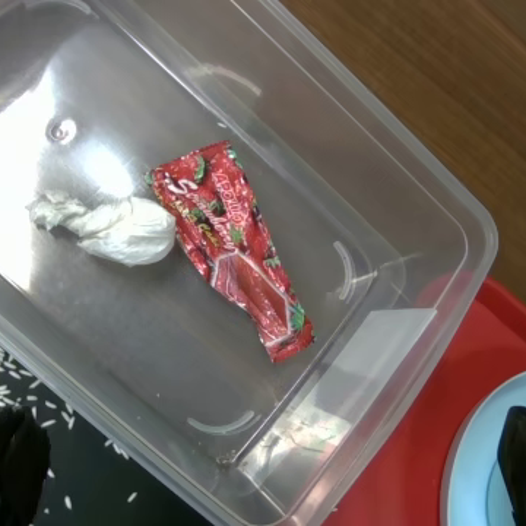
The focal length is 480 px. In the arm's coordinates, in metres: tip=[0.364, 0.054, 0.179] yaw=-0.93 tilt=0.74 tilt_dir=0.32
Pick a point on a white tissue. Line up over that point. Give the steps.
White tissue: at (124, 231)
Where the gripper would land: (181, 396)
Error right in the picture ≈ -0.036 m
Error up in the picture ≈ 0.083 m
Picture right, in the arm's axes = (cos(yaw), sin(yaw)) = (cos(-0.93), sin(-0.93)) = (0.598, -0.802)
Picture up, in the arm's axes = (-sin(yaw), cos(yaw)) = (0.802, 0.598)
Move = error right × picture right + error up × picture up = -0.036 × (0.598, -0.802) + 0.083 × (0.802, 0.598) = (0.045, 0.079) m
Target = tip + move = (0.364, 0.054) + (0.045, 0.079) = (0.409, 0.133) m
Length of the move = √(0.045² + 0.079²) = 0.091 m
Already lined up (within 0.02 m)? 0.091 ≥ 0.02, so no
